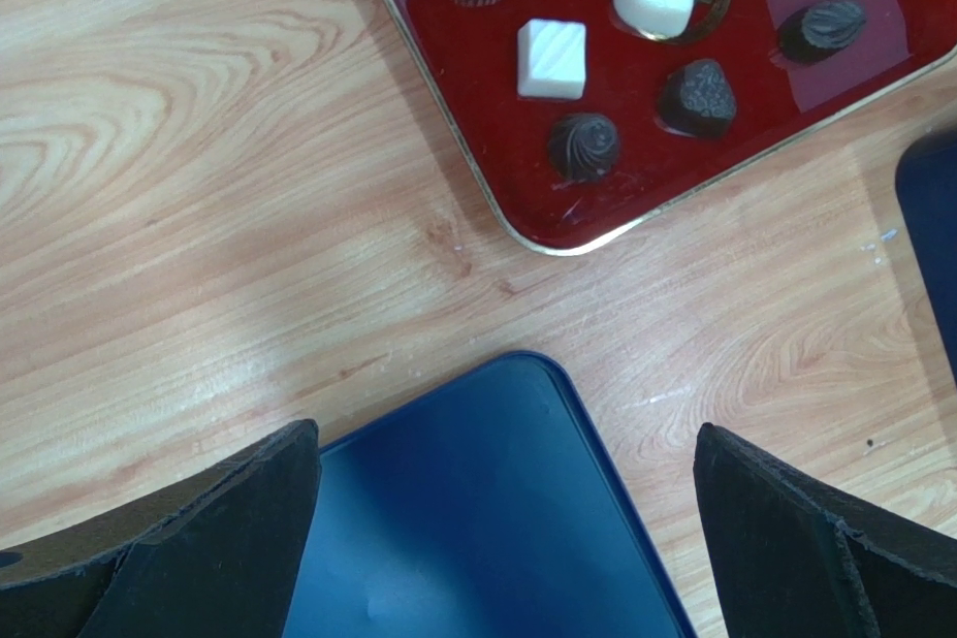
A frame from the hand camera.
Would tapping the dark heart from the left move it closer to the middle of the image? no
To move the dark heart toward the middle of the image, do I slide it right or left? left
